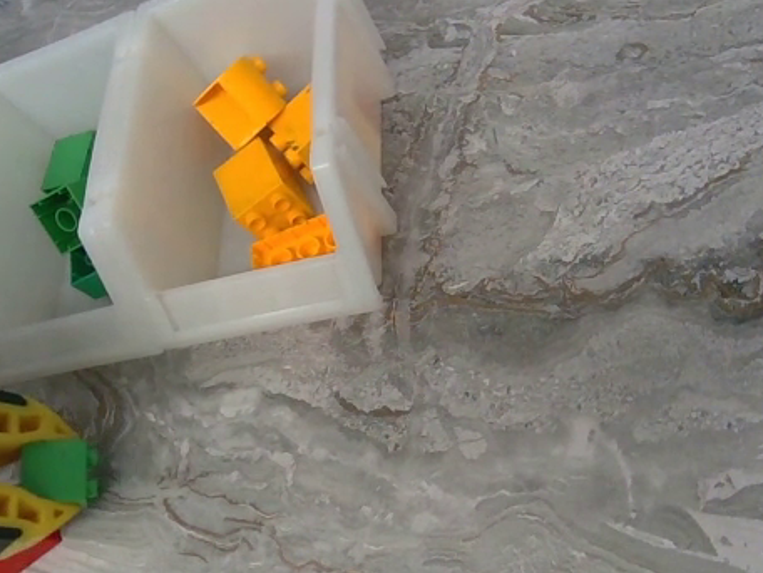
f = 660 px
**In which direction, rightward or leftward from the camera, would a sideways sweep of the orange lego at pixel x=240, y=101 bring it into contact with the square green brick at pixel x=57, y=469?
(A) rightward
(B) leftward**
B

**Suppose you stand behind the camera facing the same way. Which shoulder, right or left, is the orange lego at pixel x=240, y=101 farther from?
(A) right
(B) left**
A

**If the image were displayed upside down on a monitor, which of the square green brick at pixel x=57, y=469 or the orange lego at pixel x=240, y=101 would a viewer see further up the screen?
(A) the square green brick
(B) the orange lego**
A

